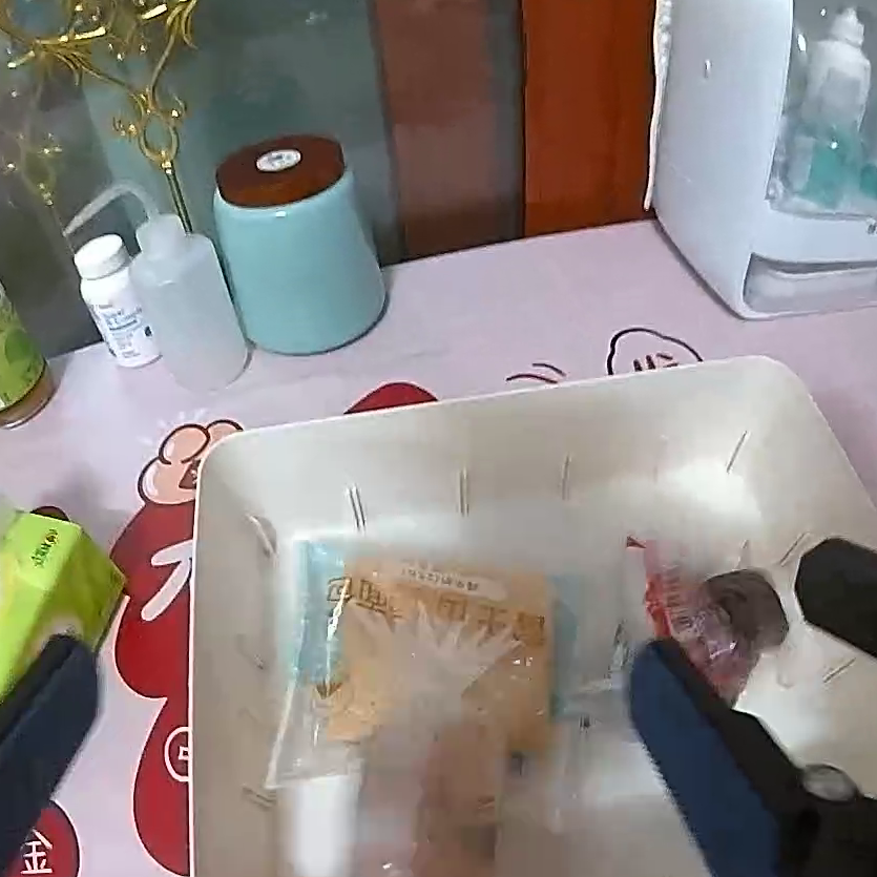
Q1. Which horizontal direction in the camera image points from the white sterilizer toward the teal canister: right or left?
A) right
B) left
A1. B

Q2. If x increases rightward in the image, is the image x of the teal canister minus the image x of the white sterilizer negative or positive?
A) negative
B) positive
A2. A

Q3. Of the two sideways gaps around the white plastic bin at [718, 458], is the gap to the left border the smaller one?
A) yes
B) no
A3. B

